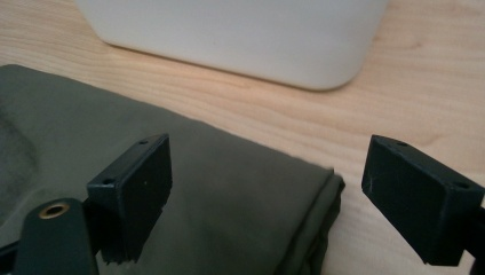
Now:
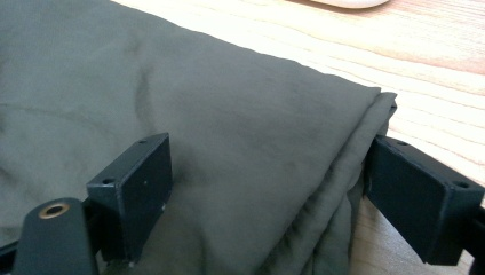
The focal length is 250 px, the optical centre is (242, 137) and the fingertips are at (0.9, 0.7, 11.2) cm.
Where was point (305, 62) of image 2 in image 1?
[280, 139]
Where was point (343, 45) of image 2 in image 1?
[311, 122]
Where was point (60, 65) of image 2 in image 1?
[84, 156]
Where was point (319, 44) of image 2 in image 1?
[292, 122]
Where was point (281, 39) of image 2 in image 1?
[261, 118]
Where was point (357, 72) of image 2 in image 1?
[323, 146]
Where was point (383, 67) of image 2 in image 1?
[343, 141]
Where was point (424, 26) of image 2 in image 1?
[377, 103]
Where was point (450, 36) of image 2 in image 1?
[397, 111]
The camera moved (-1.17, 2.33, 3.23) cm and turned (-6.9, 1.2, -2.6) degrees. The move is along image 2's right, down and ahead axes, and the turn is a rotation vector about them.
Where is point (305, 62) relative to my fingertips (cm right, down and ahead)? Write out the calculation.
Match in image 1: (280, 139)
Lens distortion: small
Without the rotation = (280, 139) rotated by (6.9, -1.2, 2.6) degrees = (275, 110)
Parallax in y = 110 − 62 = 48 px
Pixels from centre = 110 − 137 = -27 px
Depth = (focal length × move down − pixels from centre × move ahead) / parallax = (250 × 2.33 − (-27) × 3.23) / 48 = (582.5 − (-87.21)) / 48 = 669.71 / 48 = 14.0 cm
Right of the camera = (x − centre x) × depth / focal length = (305 − 242) × 14.0 / 250 = 3.5 cm
Down from the camera = (y − centre y) × depth / focal length = (62 − 137) × 14.0 / 250 = -4.2 cm
Offset = (right, down, depth) − fingertips = (3.5, -4.2, 14.0) − (0.9, 0.7, 11.2) = (2.6, -4.9, 2.8) cm
Would closing now pinch that exact spot? no
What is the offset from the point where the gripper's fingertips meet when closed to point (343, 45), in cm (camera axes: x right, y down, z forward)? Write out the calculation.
Match in image 1: (311, 122)
Lens distortion: small
Without the rotation = (311, 122) rotated by (6.9, -1.2, 2.6) degrees = (308, 95)
Parallax in y = 95 − 45 = 50 px
Pixels from centre = 95 − 137 = -42 px
Depth = (focal length × move down − pixels from centre × move ahead) / parallax = (250 × 2.33 − (-42) × 3.23) / 50 = (582.5 − (-135.66)) / 50 = 718.16 / 50 = 14.4 cm
Right of the camera = (x − centre x) × depth / focal length = (343 − 242) × 14.4 / 250 = 5.8 cm
Down from the camera = (y − centre y) × depth / focal length = (45 − 137) × 14.4 / 250 = -5.3 cm
Offset = (right, down, depth) − fingertips = (5.8, -5.3, 14.4) − (0.9, 0.7, 11.2) = (4.9, -6.0, 3.2) cm
Would closing now pinch that exact spot? no
